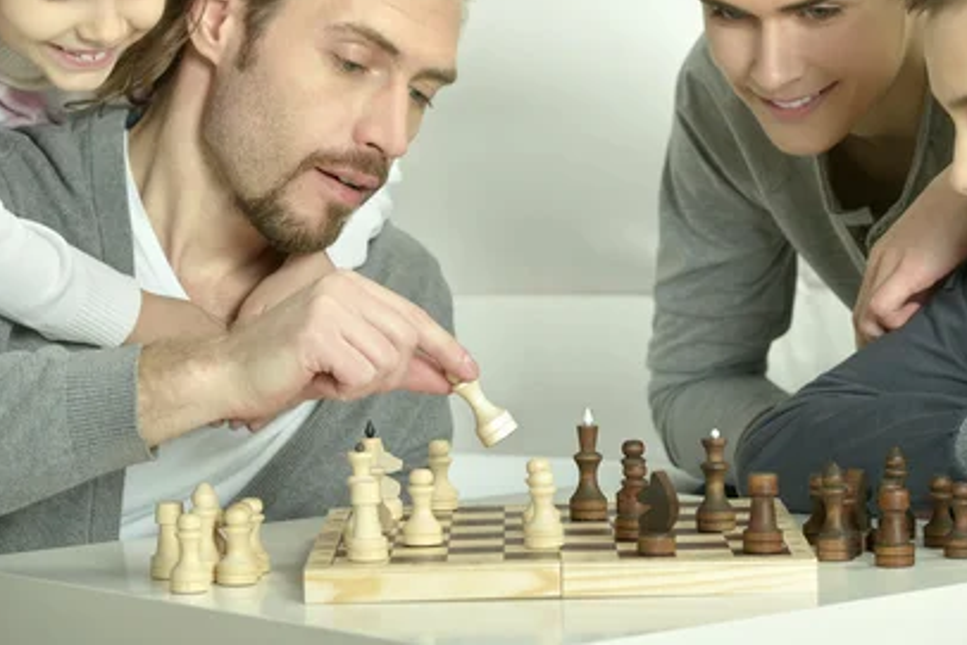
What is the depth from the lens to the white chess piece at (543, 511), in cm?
270.5
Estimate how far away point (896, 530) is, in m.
2.747
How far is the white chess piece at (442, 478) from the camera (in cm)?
294.6
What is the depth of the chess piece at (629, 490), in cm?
279.9
